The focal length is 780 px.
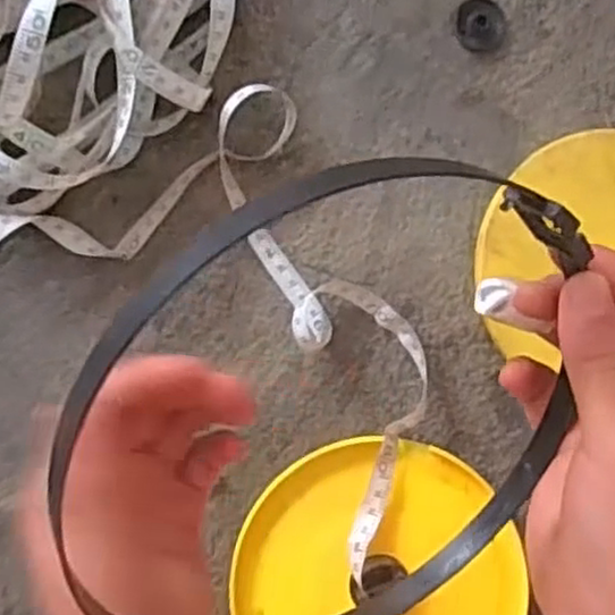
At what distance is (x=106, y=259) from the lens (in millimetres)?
410

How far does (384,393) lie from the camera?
0.412m

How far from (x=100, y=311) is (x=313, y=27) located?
187mm

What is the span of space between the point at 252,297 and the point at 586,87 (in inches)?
8.59

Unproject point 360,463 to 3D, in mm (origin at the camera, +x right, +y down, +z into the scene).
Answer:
(28, 81, 397)

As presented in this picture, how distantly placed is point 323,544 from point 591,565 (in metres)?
0.212

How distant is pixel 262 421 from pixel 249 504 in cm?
4.3

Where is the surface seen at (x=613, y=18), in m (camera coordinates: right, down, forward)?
(0.171, -0.160, 0.431)

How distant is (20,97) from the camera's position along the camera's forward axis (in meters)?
0.365

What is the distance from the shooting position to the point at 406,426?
400 mm

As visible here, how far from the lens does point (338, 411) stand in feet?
1.348

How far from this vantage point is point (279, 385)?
1.352ft

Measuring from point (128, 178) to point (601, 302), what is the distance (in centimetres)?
27.6

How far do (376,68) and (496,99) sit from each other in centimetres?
6.9

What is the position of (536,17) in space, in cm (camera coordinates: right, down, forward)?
(12.8, -16.0, 43.2)

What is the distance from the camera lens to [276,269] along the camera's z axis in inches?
16.29

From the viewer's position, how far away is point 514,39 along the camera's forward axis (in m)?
0.431

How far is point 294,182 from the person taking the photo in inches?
16.31
